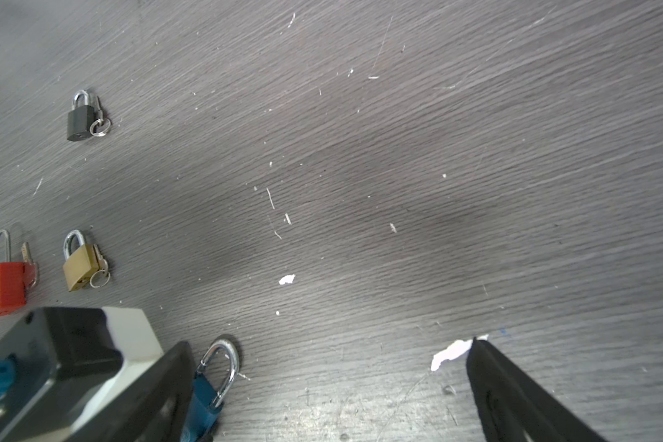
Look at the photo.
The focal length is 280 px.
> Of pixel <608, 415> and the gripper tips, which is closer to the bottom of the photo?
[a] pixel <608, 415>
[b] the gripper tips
a
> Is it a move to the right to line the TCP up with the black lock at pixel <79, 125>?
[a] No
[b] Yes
a
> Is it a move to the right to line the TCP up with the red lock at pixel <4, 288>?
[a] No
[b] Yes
a
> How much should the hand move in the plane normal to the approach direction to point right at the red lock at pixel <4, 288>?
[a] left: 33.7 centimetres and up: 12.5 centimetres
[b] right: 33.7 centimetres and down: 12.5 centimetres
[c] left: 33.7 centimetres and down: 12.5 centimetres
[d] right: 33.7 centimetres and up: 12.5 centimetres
c
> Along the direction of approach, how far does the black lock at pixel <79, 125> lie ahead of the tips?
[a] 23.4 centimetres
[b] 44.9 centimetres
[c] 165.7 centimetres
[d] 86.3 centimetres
a
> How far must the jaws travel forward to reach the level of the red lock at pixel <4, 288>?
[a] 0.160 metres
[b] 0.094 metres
a
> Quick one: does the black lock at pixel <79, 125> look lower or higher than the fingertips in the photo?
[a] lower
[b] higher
b
